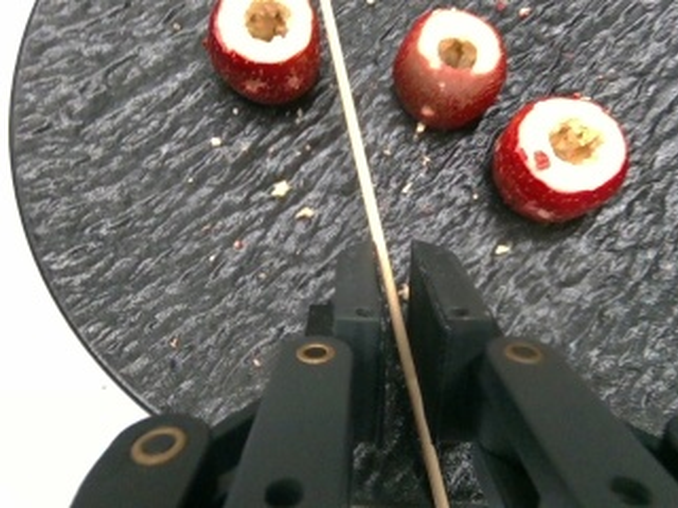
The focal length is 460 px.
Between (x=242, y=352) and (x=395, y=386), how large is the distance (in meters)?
0.038

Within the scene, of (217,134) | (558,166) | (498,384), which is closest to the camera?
(498,384)

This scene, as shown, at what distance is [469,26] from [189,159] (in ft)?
0.266

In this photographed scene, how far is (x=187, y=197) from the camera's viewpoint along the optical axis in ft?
0.398

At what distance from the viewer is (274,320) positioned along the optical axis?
112mm

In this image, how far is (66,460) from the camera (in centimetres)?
11.9

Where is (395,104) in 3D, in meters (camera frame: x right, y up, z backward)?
(0.016, 0.043, -0.132)

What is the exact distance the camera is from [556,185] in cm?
10.5

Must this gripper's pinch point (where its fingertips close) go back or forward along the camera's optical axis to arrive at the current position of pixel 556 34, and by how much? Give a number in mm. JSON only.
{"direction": "forward", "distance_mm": 21}

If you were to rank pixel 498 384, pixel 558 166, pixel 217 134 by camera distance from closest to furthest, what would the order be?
pixel 498 384 < pixel 558 166 < pixel 217 134

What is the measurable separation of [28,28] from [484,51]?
0.119 meters

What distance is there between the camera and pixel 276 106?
13.0 cm

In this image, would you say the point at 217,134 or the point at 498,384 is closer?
the point at 498,384

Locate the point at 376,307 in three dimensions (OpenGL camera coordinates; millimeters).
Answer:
(6, -9, -76)

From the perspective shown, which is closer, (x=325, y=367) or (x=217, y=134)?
(x=325, y=367)

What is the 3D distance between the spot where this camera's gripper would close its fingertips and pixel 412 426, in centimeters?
3.6

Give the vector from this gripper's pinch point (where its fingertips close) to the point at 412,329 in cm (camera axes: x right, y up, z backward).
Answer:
(0.3, -0.7, 2.2)

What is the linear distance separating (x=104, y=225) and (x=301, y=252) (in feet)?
0.161

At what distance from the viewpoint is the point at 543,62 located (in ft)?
0.438

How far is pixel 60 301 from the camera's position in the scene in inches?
4.14

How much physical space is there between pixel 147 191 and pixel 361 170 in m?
0.057

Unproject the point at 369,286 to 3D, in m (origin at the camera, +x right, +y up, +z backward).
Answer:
(0.006, -0.006, -0.083)

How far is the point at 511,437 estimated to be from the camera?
2.36 inches

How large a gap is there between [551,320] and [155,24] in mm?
135

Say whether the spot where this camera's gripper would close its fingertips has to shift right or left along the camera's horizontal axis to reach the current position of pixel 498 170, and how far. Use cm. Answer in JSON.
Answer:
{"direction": "right", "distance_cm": 2.9}

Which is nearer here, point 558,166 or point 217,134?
point 558,166

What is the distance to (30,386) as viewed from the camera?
0.405ft
